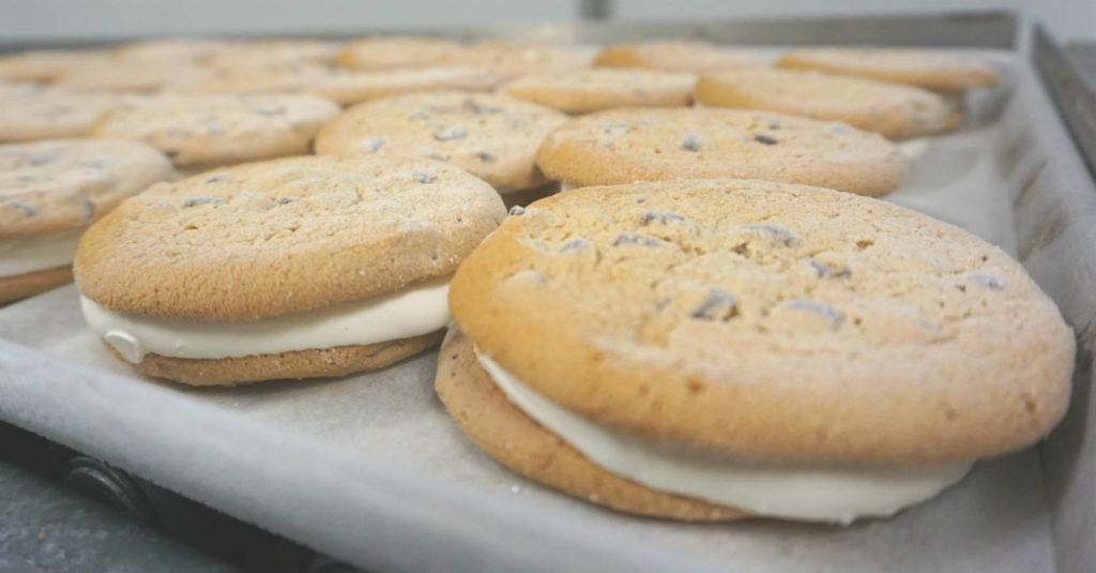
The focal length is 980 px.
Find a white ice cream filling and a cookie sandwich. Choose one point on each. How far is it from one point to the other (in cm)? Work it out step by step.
White ice cream filling: at (739, 477), depth ≈ 15.3 cm
Cookie sandwich: at (747, 350), depth ≈ 15.5 cm
Gap in the image plane ≈ 2.0 cm
Depth gap = 15.5 - 15.3 = 0.2 cm
Total distance = √(gap in the image plane² + depth gap²) = √(2.0² + 0.2²) = 2.0 cm
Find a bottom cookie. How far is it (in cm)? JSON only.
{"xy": [284, 363], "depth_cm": 19.9}
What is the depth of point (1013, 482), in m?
0.167
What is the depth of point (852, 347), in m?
0.155
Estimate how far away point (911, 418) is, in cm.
14.5
